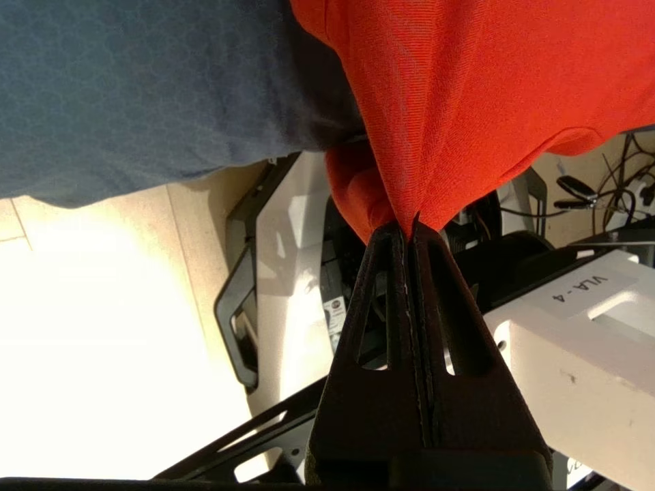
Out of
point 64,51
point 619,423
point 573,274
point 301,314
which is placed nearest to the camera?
point 64,51

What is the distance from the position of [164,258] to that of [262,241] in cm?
24.8

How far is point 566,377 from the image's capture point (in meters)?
0.320

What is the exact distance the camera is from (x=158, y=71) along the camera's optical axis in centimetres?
16.5

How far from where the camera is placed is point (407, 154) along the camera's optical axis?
0.404 feet

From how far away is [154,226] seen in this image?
0.703 metres

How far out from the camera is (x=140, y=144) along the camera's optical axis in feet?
0.608

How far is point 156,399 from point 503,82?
834mm

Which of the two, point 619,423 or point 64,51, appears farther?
point 619,423

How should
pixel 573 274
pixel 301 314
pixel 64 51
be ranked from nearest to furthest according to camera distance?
pixel 64 51, pixel 573 274, pixel 301 314

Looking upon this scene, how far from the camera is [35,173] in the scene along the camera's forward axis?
0.190 meters

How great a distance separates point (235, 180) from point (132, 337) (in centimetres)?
31.5

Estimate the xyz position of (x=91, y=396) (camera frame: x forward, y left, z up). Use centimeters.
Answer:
(77.6, 39.7, -25.5)

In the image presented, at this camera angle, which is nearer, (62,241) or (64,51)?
(64,51)

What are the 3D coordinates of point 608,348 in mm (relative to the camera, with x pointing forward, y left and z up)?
(308, -207, -76)

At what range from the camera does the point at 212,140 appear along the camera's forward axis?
0.654 ft

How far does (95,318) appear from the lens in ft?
2.382

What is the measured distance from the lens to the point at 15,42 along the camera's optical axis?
146 mm

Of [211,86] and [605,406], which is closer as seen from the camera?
[211,86]

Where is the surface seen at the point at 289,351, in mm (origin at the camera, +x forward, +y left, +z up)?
(621, 52, -147)

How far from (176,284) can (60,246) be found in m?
0.170

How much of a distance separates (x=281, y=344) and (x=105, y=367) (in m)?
0.347

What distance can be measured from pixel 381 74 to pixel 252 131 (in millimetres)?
96
